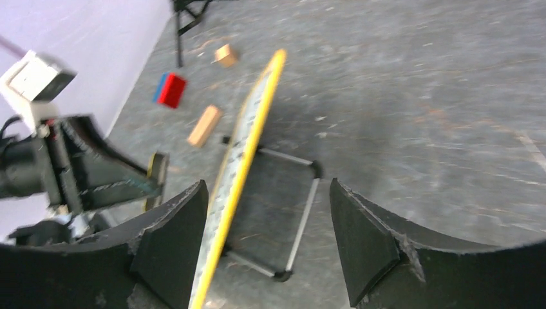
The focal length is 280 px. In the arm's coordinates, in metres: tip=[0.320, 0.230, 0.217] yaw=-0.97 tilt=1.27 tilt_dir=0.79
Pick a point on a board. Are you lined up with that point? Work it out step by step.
Board: at (245, 135)
Spot straight below the gripper: (360, 221)
Offset right in the image ≈ -0.057 m
Offset up in the image ≈ 0.062 m
Image right, in the arm's axes = (cos(yaw), sin(yaw)) = (cos(-0.97), sin(-0.97)) = (0.565, -0.825)
Image up, in the arm's axes = (-sin(yaw), cos(yaw)) = (0.825, 0.565)
Move = offset right · image right + offset up · image up = -0.057 · (0.565, -0.825) + 0.062 · (0.825, 0.565) = (0.019, 0.082) m
Target = tip + move = (0.320, 0.230) + (0.019, 0.082) = (0.339, 0.312) m
Length of the move = √(0.019² + 0.082²) = 0.084 m
Lined up (within 0.02 m)? 0.084 ≥ 0.02, so no
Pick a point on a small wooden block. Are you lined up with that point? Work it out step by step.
Small wooden block: at (207, 122)
Spot straight below the gripper: (360, 221)
Offset right in the image ≈ -0.234 m
Offset up in the image ≈ 0.174 m
Image right, in the arm's axes = (cos(yaw), sin(yaw)) = (cos(-0.97), sin(-0.97)) = (0.565, -0.825)
Image up, in the arm's axes = (-sin(yaw), cos(yaw)) = (0.825, 0.565)
Move = offset right · image right + offset up · image up = -0.234 · (0.565, -0.825) + 0.174 · (0.825, 0.565) = (0.011, 0.291) m
Target = tip + move = (0.320, 0.230) + (0.011, 0.291) = (0.331, 0.521) m
Length of the move = √(0.011² + 0.291²) = 0.291 m
Lined up (within 0.02 m)? 0.291 ≥ 0.02, so no
